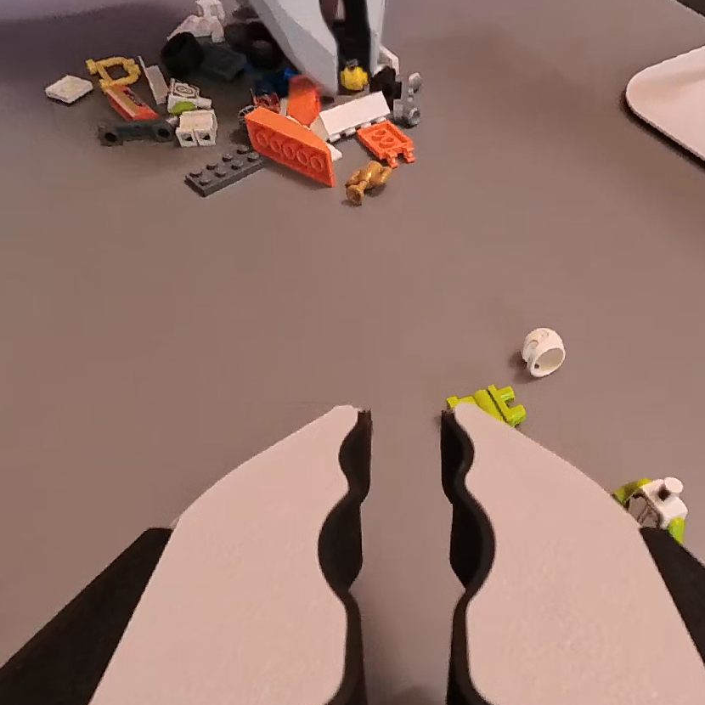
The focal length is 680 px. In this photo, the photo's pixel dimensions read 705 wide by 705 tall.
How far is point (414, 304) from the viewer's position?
24.9 centimetres

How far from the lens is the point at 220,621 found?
78mm

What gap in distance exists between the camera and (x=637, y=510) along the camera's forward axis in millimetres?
174

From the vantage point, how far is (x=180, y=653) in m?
0.074

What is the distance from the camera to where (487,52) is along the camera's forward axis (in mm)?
368

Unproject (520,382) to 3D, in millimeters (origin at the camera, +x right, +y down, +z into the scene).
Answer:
(56, 11, 219)

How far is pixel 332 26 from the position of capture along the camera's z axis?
1.166 ft

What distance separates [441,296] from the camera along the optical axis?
9.86 inches

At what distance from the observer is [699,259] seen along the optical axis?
24.9cm

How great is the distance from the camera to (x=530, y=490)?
99 millimetres
